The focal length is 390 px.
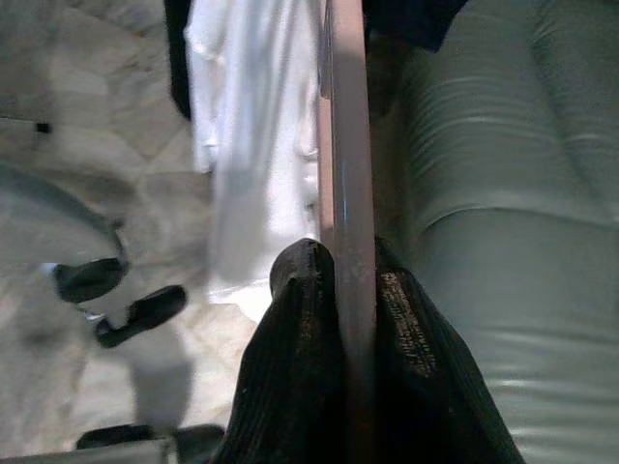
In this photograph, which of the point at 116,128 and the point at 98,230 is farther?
the point at 116,128

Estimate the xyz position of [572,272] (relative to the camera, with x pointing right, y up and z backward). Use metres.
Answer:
(0.332, -0.056, -0.488)

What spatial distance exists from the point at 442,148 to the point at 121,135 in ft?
2.738

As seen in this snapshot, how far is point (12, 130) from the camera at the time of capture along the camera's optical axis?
39.87 inches

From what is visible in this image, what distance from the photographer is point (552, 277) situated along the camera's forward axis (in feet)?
1.563

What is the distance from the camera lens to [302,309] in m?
0.066

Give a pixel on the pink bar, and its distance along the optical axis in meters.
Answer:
(346, 192), 0.070 meters

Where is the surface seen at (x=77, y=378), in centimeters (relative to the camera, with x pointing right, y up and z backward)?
(-45.0, -29.2, -74.9)

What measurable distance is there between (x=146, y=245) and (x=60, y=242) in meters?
0.461

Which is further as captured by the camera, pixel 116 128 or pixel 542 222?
pixel 116 128

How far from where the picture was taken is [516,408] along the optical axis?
40.9 cm

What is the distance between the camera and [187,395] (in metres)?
0.741

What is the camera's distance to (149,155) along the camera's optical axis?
99.8 cm

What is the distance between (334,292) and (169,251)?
87.1cm

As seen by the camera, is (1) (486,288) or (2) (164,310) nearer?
(1) (486,288)

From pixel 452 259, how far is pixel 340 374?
0.480m

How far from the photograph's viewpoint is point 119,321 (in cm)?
71.6

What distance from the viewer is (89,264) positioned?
48.4 centimetres
